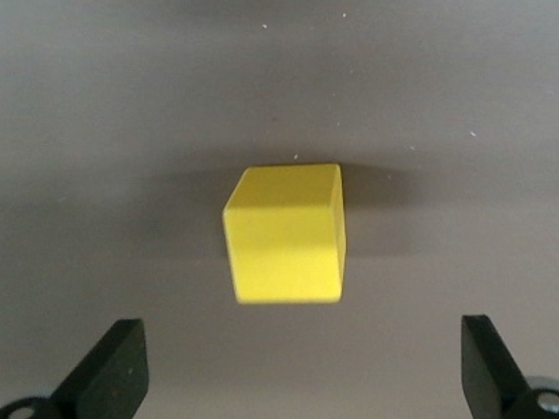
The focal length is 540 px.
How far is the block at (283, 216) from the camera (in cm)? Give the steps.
True size ≈ 6.8 cm
Edges: (281, 166), (288, 303)
Size in pixels = √((288 - 281)² + (303 - 166)²) = 137 px
Distance from the camera = focal length × true size / size in pixels = 540 × 6.8 / 137 = 26.8 cm
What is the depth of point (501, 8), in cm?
25.2
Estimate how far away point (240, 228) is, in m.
0.244
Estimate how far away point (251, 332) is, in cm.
32.4
